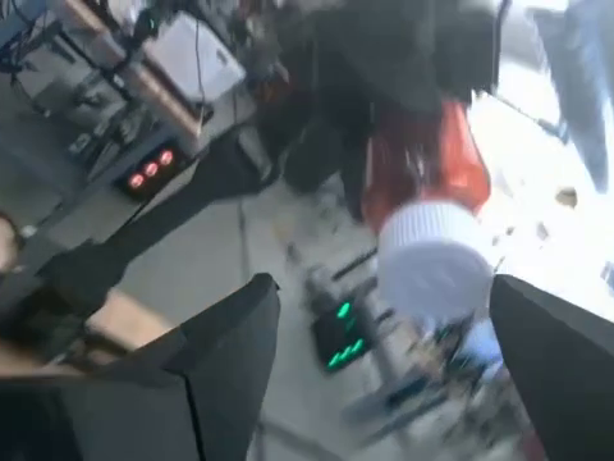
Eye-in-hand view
| relative depth the surface at [276, 236] wrt the surface at [169, 300] | 1.73 m |
| 3D distance between the surface at [514, 345] and the surface at [486, 418] | 3.74 m |
| viewer distance to the surface at [346, 411] | 3.48 m |
